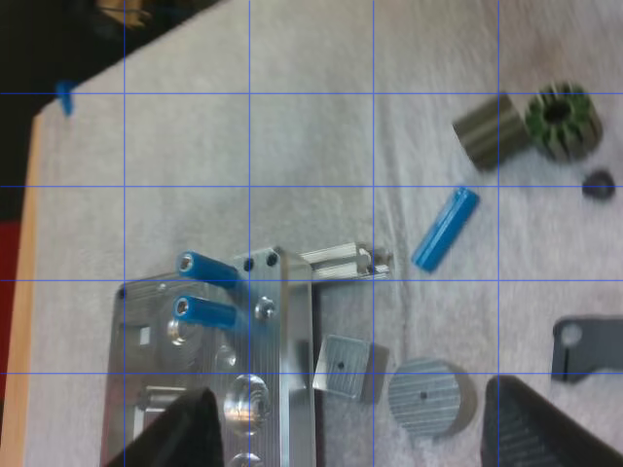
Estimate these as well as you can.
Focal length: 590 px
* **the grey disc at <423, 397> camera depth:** 376 mm.
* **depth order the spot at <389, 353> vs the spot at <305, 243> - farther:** The spot at <305, 243>.
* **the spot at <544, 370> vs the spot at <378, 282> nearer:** The spot at <544, 370>.
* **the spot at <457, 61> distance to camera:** 464 mm.
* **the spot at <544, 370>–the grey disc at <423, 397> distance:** 76 mm.
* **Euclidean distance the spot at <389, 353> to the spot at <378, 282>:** 54 mm.
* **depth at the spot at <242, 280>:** 445 mm.
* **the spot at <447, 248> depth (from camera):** 421 mm.
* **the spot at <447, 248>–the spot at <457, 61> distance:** 152 mm.
